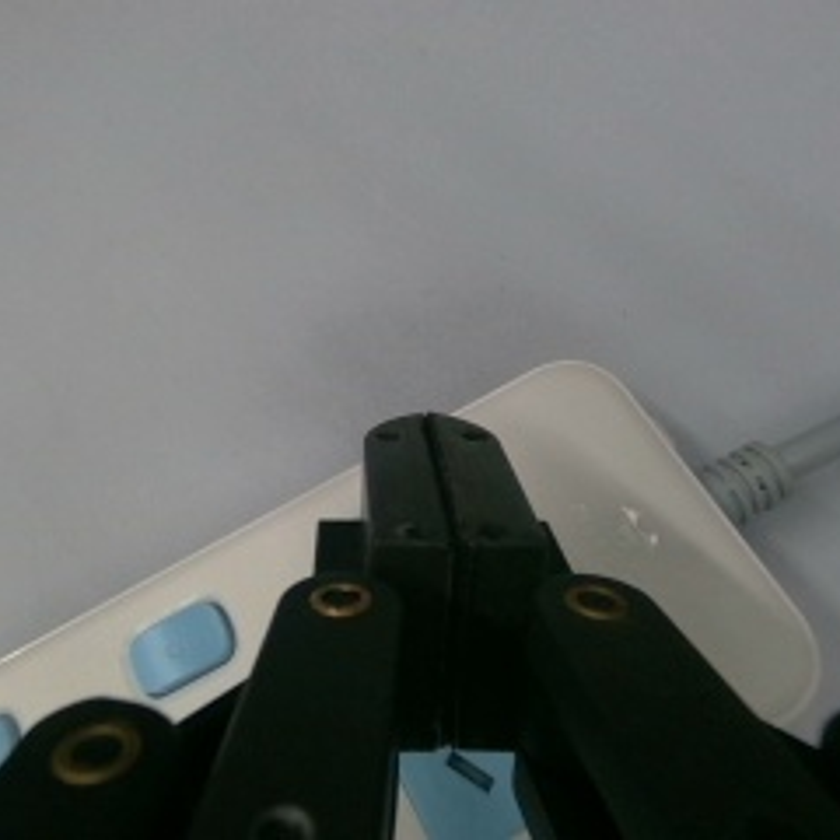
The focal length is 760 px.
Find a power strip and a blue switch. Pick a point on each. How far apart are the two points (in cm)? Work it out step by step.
Power strip: pixel (642, 530), depth ≈ 12.6 cm
Blue switch: pixel (183, 645), depth ≈ 13.4 cm
Gap across the image ≈ 8.1 cm
Depth gap = 13.4 − 12.6 = 0.8 cm
Distance = √(gap across the image² + depth gap²) = √(8.1² + 0.8²) = 8.1 cm
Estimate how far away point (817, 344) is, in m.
0.160
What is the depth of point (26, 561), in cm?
18.0
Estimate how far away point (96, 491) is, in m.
0.184
